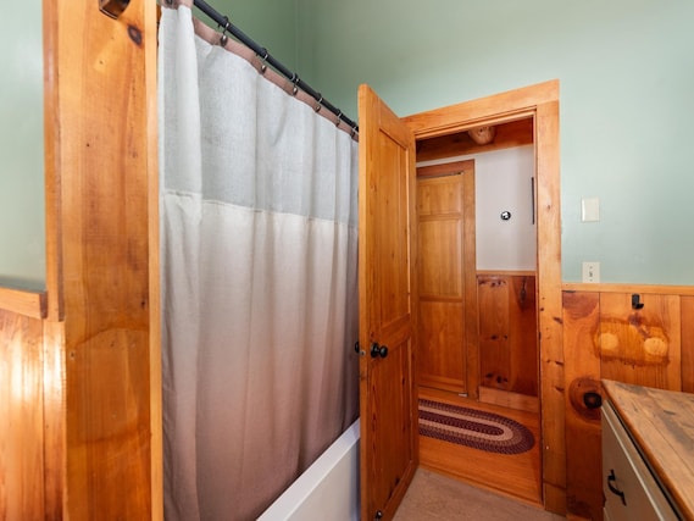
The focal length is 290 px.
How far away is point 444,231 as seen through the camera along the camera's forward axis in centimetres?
270

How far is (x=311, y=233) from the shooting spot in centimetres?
135

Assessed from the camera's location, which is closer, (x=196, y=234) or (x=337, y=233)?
(x=196, y=234)

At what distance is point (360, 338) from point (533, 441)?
172 cm

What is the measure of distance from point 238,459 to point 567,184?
1770mm

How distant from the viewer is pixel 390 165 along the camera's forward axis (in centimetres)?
141

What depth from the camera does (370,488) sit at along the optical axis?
1165 millimetres

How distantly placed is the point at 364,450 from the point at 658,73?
1.94 meters

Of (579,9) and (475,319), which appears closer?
(579,9)

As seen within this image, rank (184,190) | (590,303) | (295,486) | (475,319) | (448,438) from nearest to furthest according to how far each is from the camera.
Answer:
1. (184,190)
2. (295,486)
3. (590,303)
4. (448,438)
5. (475,319)

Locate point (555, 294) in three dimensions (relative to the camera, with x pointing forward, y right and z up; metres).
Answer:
(1.36, 0.98, -0.16)

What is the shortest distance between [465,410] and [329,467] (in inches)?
66.5

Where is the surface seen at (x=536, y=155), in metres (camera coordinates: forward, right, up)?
(1.41, 0.92, 0.51)

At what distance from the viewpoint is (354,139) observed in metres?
1.65

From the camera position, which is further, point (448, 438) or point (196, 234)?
point (448, 438)

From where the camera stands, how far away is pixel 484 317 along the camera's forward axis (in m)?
2.53

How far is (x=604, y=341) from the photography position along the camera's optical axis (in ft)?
4.21

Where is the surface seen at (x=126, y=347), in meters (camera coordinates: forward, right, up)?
(0.49, -0.37, -0.14)

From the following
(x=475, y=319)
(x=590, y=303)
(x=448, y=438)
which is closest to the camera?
(x=590, y=303)

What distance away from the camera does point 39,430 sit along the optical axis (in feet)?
1.80

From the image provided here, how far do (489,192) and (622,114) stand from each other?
128cm

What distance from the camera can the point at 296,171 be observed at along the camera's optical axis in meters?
1.24

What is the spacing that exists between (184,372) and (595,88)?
1.97m
